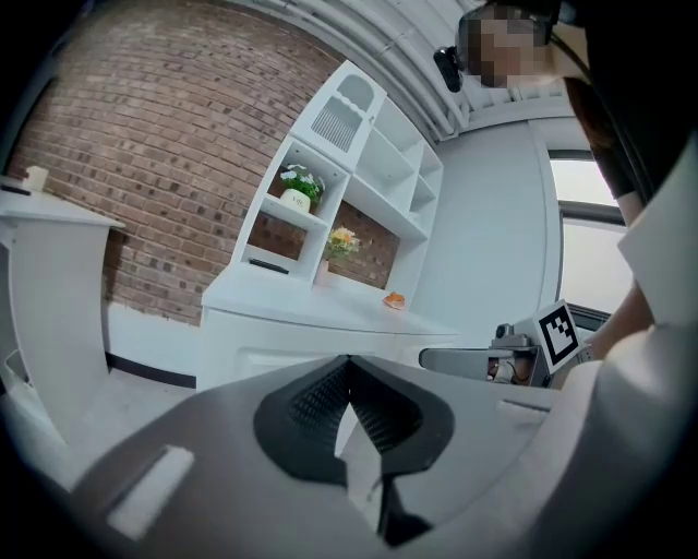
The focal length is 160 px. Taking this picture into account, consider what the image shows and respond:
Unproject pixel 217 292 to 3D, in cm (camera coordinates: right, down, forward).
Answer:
(-18.4, 2.1, 19.5)

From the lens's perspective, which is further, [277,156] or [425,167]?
[425,167]

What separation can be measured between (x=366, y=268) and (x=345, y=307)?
77.4 centimetres

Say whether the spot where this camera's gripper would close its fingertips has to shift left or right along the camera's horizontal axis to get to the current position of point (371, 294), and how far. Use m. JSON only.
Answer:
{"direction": "right", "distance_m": 0.149}

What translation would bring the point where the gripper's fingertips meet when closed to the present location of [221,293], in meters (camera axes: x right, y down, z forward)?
(-0.186, -0.030, 0.088)

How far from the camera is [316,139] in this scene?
513mm

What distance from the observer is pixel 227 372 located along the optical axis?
19.7cm

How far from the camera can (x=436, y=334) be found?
54.7 centimetres

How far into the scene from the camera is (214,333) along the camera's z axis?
0.589 ft

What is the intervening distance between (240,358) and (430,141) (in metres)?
2.38

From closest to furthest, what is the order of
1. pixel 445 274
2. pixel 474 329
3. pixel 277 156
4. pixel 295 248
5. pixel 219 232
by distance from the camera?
pixel 277 156 → pixel 219 232 → pixel 295 248 → pixel 474 329 → pixel 445 274

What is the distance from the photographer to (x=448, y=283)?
1.24 meters

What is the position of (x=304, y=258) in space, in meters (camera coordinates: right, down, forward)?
(-0.198, -0.083, 0.724)

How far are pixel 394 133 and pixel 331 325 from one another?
127.5cm

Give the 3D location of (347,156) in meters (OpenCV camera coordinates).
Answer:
(-0.006, -0.498, 0.596)

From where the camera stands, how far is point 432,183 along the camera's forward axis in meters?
1.10

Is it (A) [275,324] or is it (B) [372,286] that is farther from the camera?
(B) [372,286]

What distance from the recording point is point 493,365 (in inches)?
4.94

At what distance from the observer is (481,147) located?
45.04 inches

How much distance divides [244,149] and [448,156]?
1937 millimetres

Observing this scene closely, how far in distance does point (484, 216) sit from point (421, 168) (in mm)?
658

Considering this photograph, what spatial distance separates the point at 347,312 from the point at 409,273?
0.84m

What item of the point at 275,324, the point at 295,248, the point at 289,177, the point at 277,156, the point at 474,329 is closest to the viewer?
the point at 275,324

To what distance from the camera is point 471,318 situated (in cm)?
104.3

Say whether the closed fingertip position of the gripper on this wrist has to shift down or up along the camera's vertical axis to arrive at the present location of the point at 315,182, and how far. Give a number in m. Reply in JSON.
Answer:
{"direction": "up", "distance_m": 0.434}

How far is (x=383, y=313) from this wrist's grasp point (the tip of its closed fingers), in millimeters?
492

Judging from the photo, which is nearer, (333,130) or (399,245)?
(333,130)
